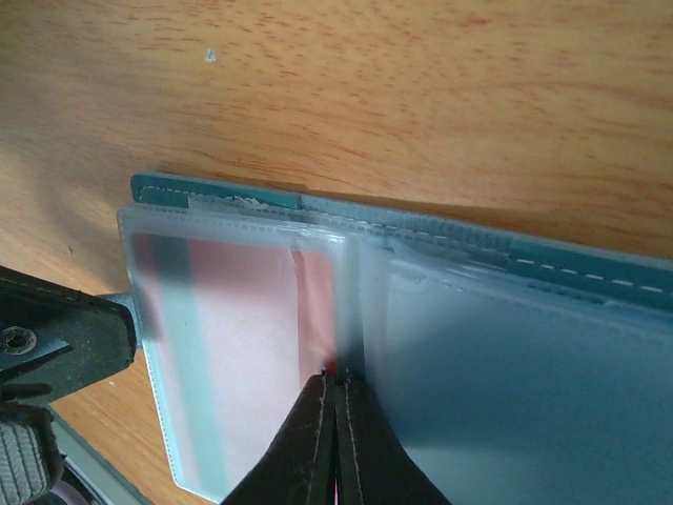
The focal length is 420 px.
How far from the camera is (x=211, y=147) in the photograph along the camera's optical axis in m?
0.098

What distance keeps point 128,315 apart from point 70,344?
1.5cm

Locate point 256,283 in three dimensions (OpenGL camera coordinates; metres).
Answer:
(-0.017, -0.007, -0.091)

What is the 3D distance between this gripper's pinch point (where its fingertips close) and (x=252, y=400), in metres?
0.023

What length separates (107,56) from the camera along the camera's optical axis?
0.361 feet

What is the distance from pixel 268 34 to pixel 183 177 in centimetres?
4.4

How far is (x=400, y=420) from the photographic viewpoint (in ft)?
0.275

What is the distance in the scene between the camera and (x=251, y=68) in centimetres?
8.4

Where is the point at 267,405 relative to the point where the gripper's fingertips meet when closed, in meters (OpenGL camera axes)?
(-0.017, -0.005, -0.007)

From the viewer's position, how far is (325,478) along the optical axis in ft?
0.200

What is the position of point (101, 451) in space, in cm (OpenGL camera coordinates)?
(-12.5, -10.9, -22.1)

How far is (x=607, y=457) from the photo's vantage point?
65 millimetres

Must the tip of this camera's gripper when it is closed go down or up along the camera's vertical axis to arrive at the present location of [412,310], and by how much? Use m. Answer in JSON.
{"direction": "up", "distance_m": 0.023}

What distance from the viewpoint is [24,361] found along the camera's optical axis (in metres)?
0.104

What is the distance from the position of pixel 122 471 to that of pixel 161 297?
162mm

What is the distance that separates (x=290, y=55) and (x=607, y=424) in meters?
0.083

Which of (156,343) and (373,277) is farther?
(156,343)

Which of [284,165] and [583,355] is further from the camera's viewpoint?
[284,165]

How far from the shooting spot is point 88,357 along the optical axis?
10.7cm

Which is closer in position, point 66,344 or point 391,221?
point 391,221

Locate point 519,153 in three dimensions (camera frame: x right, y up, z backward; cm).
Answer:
(2.8, 1.4, -6.1)

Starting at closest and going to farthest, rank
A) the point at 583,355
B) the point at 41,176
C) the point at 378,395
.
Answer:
the point at 583,355 → the point at 378,395 → the point at 41,176

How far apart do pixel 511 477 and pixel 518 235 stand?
45 millimetres

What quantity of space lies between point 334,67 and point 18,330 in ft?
0.323

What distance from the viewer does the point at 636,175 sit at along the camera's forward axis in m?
0.054

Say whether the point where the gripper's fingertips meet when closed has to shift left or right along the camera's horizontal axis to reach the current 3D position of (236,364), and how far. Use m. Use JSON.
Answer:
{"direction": "left", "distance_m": 0.025}

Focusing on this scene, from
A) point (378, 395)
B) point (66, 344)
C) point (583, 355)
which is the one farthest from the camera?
point (66, 344)
